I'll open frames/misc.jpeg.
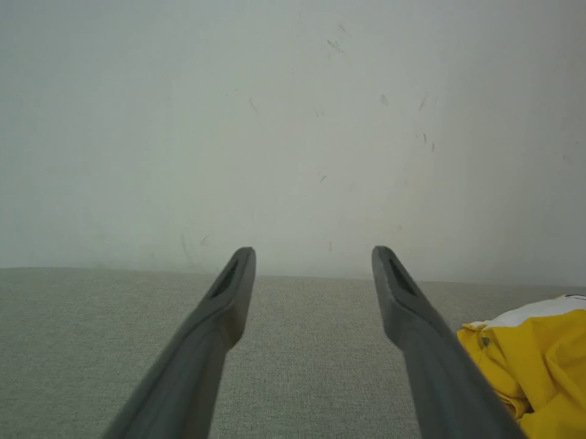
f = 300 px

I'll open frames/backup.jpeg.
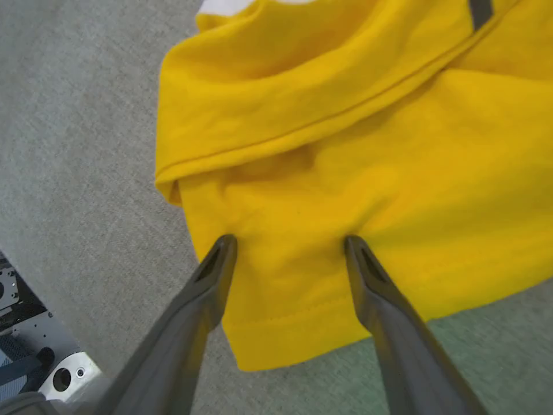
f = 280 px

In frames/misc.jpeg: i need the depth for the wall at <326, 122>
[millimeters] The wall at <326, 122> is at a depth of 475 mm.
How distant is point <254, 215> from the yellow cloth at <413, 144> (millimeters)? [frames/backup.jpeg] The distance of the yellow cloth at <413, 144> from point <254, 215> is about 62 mm.
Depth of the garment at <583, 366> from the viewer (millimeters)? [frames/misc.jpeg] The depth at the garment at <583, 366> is 207 mm.
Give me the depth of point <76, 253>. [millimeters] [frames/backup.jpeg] From the look of it, point <76, 253> is 129 mm from the camera.
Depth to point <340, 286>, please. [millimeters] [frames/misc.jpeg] From the lens, point <340, 286> is about 415 mm away.
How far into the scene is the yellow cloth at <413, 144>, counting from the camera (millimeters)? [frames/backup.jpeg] Measured from the camera, the yellow cloth at <413, 144> is 98 mm away.
